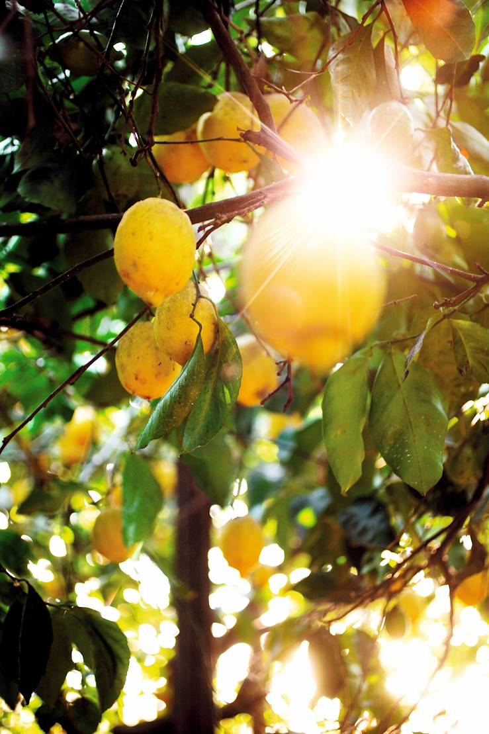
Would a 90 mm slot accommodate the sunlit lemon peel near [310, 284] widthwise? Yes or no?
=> yes
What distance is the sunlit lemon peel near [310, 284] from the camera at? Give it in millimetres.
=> about 545 mm
